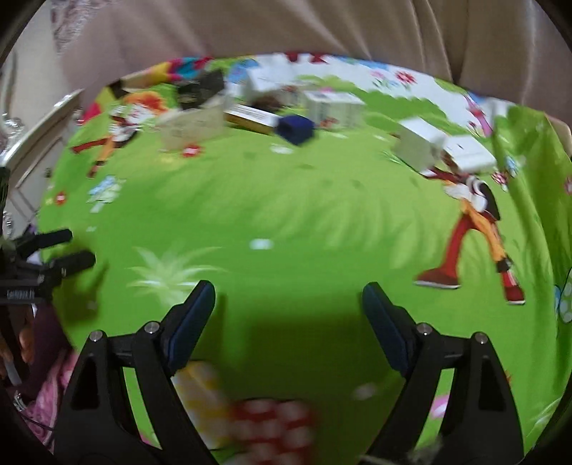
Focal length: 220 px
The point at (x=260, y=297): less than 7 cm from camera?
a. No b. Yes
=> a. No
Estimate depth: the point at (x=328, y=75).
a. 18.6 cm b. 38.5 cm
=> b. 38.5 cm
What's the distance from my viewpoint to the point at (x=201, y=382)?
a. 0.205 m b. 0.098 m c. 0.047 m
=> b. 0.098 m
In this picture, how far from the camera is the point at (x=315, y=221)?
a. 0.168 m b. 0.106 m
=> a. 0.168 m
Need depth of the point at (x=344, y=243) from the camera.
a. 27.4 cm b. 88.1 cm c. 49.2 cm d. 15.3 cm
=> d. 15.3 cm
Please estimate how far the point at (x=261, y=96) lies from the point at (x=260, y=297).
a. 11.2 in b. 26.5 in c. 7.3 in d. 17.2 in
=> a. 11.2 in
